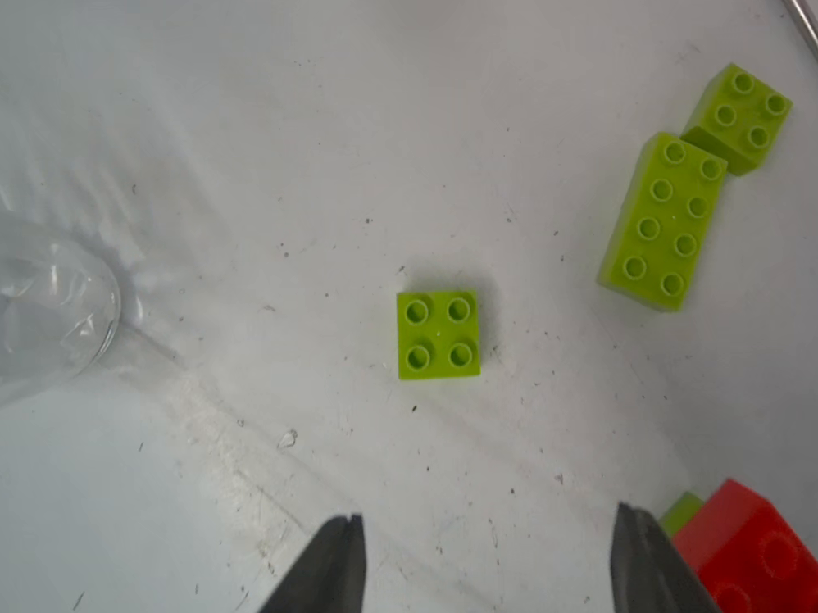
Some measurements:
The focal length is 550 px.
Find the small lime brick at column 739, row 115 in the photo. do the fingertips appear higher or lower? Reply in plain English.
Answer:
In the photo, the fingertips appear lower than the small lime brick at column 739, row 115.
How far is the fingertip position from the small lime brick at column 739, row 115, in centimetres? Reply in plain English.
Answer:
19.8 cm from the fingertips.
